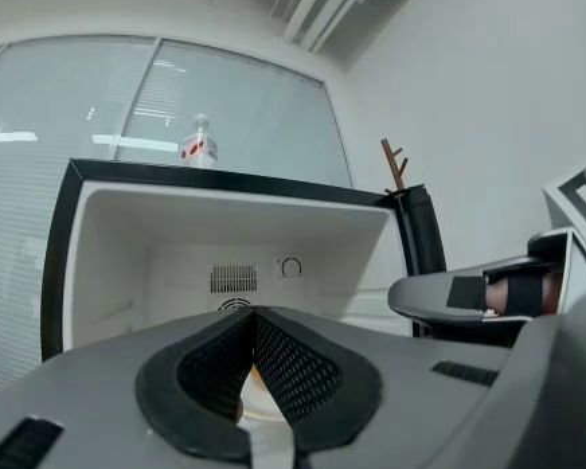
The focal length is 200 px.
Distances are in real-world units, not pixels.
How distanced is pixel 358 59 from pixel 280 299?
1677 mm

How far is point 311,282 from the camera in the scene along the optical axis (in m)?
0.424

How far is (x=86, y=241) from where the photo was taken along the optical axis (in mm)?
114

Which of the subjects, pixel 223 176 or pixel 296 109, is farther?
pixel 296 109

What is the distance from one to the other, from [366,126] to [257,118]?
0.757m

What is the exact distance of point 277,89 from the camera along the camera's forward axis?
0.931 meters

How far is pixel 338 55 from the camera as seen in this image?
1337 mm

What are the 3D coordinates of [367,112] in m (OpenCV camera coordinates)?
(0.517, -0.775, 1.178)

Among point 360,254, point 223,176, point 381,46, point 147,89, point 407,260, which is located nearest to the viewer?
point 223,176

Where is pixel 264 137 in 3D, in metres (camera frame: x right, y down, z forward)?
(-0.117, -0.425, 0.818)

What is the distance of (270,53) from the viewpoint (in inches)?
38.11

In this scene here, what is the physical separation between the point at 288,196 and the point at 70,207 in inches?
7.81

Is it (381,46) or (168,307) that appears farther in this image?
(381,46)

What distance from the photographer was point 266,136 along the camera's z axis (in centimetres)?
82.8

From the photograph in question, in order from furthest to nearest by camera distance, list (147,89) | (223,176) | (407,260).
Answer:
(147,89) → (407,260) → (223,176)

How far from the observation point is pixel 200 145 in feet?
0.978

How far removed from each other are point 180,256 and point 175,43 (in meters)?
1.189

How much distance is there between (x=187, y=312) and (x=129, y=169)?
10.24 inches

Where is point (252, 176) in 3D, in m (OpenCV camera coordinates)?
(-0.038, -0.055, 0.185)

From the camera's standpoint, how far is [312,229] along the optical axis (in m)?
0.297

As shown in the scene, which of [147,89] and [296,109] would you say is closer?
[147,89]

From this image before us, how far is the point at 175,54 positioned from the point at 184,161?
95.3 cm

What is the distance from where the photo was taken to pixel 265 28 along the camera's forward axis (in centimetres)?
101.7
